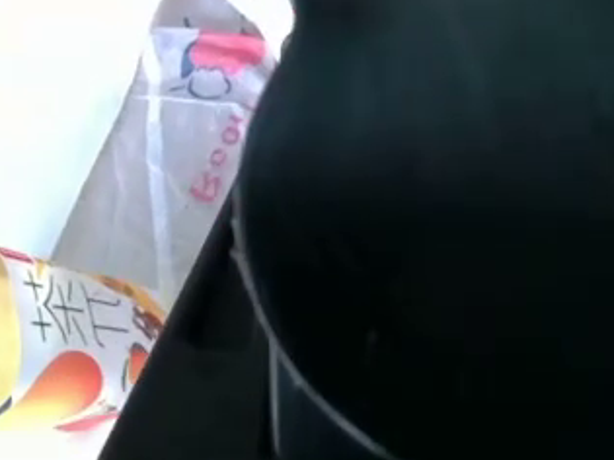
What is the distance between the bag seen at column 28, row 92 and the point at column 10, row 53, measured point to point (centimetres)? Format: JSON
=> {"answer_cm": 2.2}
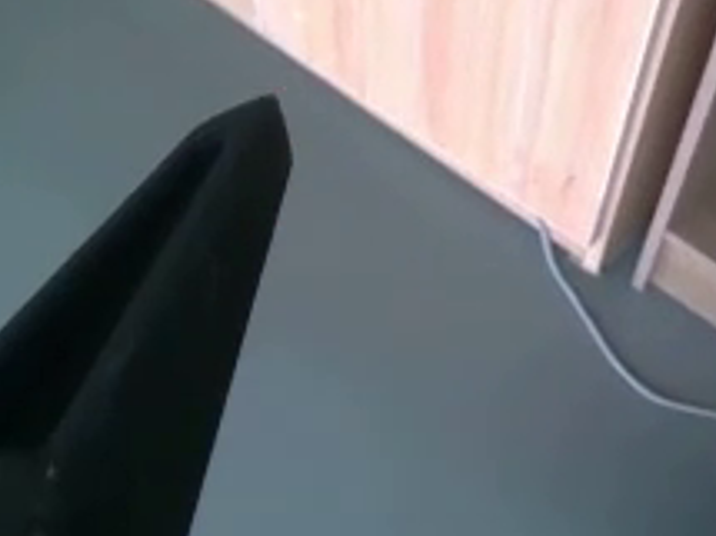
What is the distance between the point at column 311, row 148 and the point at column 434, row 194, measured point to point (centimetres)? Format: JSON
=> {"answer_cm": 14.5}
